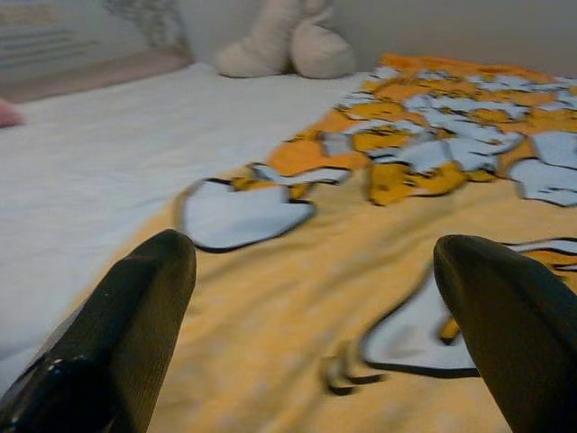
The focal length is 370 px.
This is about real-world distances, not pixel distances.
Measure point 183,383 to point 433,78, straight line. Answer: 1017 millimetres.
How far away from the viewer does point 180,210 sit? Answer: 368 millimetres.
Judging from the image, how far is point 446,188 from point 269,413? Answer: 317 millimetres.
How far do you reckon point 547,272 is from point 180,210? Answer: 335 millimetres.
